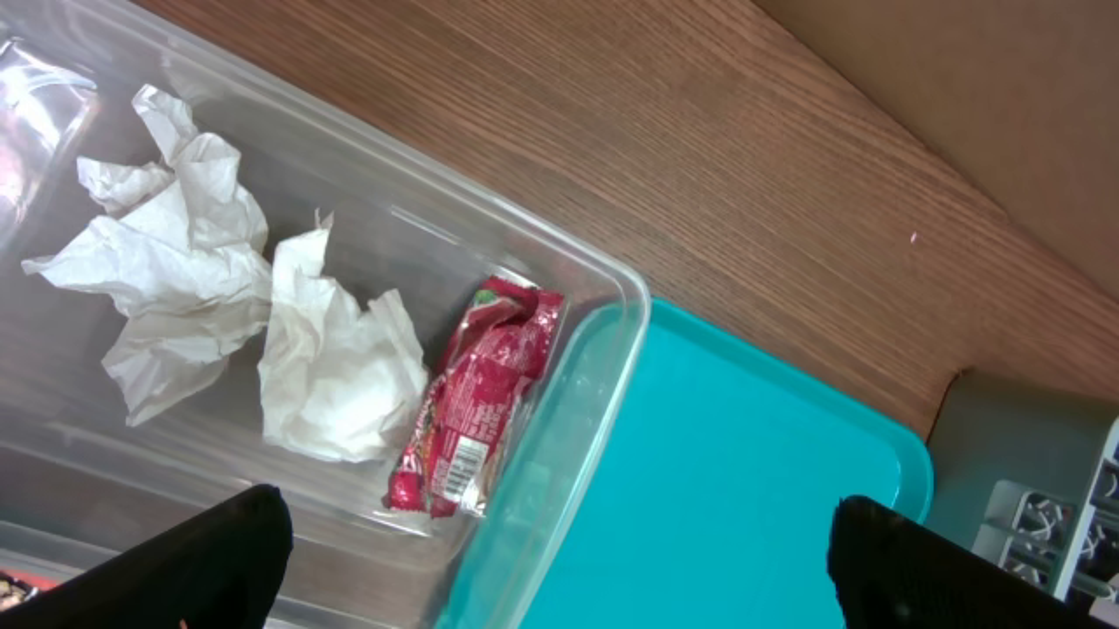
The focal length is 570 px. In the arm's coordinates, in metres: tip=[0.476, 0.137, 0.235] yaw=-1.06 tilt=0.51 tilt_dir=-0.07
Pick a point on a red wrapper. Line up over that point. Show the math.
Red wrapper: at (476, 400)
Where the gripper would land: (441, 367)
Offset right in the picture ≈ 0.018 m
Offset up in the picture ≈ -0.019 m
Picture right, in the arm's axes = (cos(yaw), sin(yaw)) = (cos(-1.06), sin(-1.06)) = (0.489, -0.872)
Picture up, in the arm's axes = (-sin(yaw), cos(yaw)) = (0.872, 0.489)
Move = offset right × picture right + offset up × picture up = 0.018 × (0.489, -0.872) + (-0.019) × (0.872, 0.489) = (-0.008, -0.025) m
Goal = tip + move = (0.476, 0.137) + (-0.008, -0.025) = (0.468, 0.112) m
Length of the move = √((-0.008)² + (-0.025)²) = 0.026 m
Already lined up (within 0.02 m)? 0.026 ≥ 0.02, so no
